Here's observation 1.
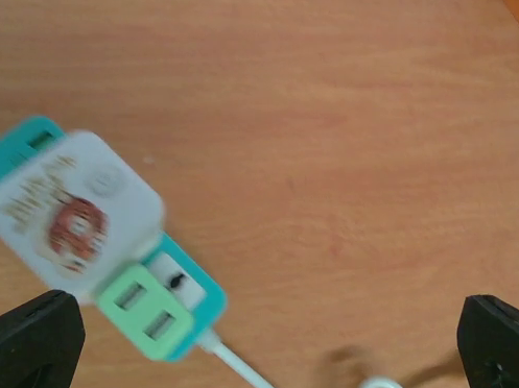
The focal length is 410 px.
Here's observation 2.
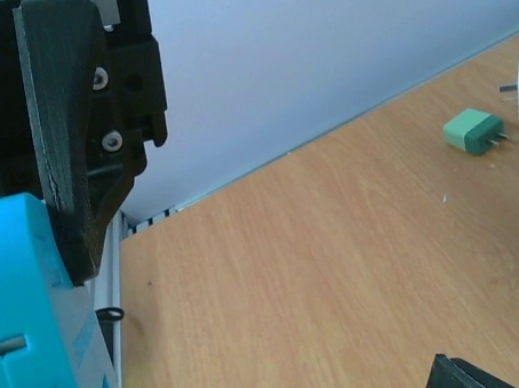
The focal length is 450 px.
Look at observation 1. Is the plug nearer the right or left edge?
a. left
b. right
a. left
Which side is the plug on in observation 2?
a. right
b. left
a. right
